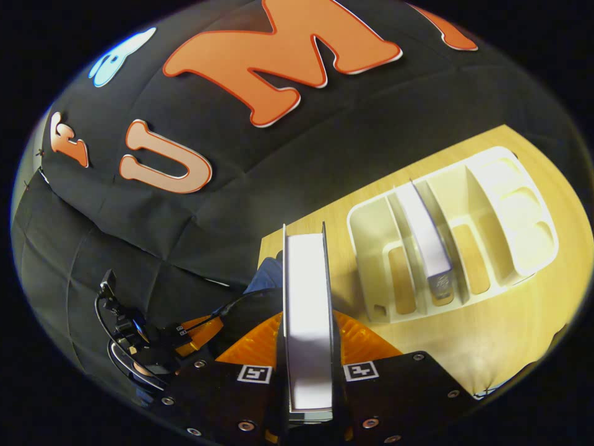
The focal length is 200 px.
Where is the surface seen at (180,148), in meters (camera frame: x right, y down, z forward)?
(-0.282, -0.206, 0.387)

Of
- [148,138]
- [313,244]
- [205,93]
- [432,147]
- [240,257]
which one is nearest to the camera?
[313,244]

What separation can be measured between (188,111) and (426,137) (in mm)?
594

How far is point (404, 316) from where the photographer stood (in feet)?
1.16

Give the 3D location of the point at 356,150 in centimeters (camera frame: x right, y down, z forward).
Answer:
(15.3, -21.3, 46.7)

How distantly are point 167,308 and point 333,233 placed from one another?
905 millimetres

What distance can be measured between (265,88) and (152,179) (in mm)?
443

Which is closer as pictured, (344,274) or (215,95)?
(215,95)

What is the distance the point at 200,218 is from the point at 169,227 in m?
0.19

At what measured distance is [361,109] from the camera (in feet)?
1.14

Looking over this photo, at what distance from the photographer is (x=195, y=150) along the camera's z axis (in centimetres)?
40.6

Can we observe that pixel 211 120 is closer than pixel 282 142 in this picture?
Yes

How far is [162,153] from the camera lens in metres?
0.39

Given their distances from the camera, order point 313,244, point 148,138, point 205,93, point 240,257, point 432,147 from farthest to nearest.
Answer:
point 240,257, point 432,147, point 148,138, point 205,93, point 313,244

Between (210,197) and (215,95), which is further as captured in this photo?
(210,197)

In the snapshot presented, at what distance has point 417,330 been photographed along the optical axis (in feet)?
1.04

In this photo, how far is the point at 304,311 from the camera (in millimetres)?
113

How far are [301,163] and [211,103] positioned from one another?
0.29 m

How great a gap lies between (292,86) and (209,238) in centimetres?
58.9

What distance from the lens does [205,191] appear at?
537mm

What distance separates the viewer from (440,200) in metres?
0.32

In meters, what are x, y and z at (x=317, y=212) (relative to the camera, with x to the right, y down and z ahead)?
(0.074, -0.044, 0.705)

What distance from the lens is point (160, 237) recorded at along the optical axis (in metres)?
0.65
